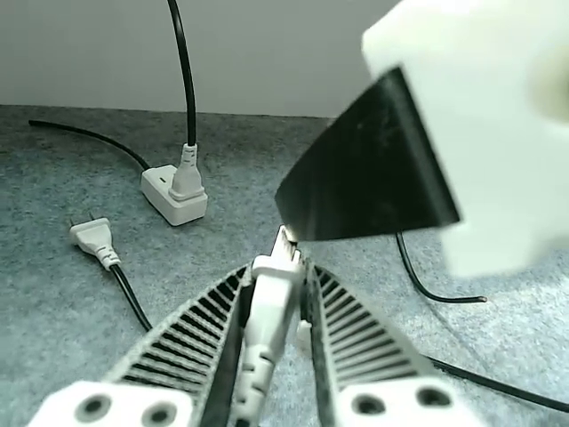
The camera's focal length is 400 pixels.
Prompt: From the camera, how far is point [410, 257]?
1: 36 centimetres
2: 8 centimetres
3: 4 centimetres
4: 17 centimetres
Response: 1

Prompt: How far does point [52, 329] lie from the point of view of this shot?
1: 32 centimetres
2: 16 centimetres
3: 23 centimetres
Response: 3

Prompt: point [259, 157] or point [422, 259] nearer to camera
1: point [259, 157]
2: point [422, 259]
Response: 2

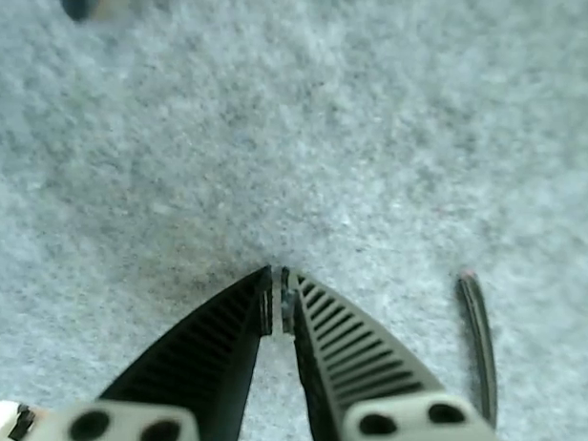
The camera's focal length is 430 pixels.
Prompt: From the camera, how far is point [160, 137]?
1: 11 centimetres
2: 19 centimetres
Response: 1

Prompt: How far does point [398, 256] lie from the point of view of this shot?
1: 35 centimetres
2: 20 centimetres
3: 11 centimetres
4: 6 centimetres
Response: 3

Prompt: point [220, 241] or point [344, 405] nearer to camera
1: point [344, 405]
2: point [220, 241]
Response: 1

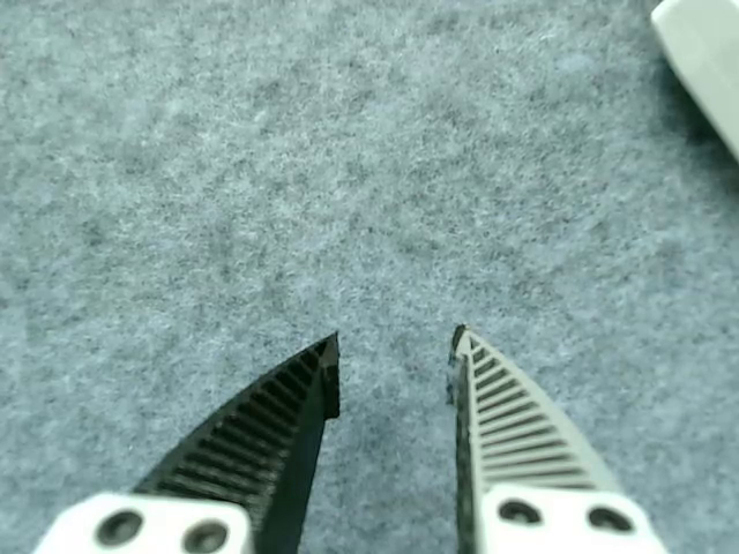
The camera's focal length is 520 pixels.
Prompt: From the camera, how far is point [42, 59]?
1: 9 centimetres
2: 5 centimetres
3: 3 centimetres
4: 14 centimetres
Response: 4

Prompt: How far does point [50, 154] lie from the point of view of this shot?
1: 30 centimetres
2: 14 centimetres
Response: 2

